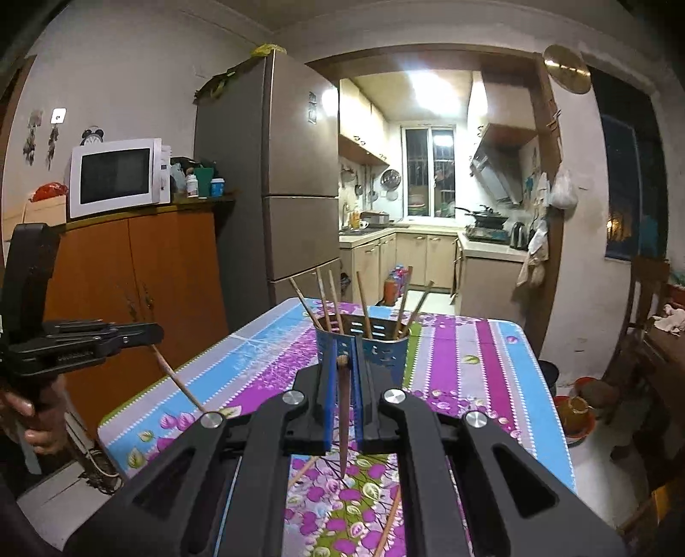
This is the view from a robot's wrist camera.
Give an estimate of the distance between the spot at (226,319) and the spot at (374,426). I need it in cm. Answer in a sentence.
In the real scene, the spot at (226,319) and the spot at (374,426) are separated by 122.6 cm, point to point.

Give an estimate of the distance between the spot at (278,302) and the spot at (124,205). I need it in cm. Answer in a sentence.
In the real scene, the spot at (278,302) and the spot at (124,205) are separated by 74.0 cm, point to point.

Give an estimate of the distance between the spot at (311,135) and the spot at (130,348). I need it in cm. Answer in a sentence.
In the real scene, the spot at (311,135) and the spot at (130,348) are separated by 121.0 cm, point to point.

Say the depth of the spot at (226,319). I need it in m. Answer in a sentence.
In camera coordinates, the spot at (226,319) has a depth of 1.147 m.

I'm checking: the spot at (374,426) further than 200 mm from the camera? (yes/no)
No.

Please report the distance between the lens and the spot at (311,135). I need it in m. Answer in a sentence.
The spot at (311,135) has a depth from the camera of 1.128 m.

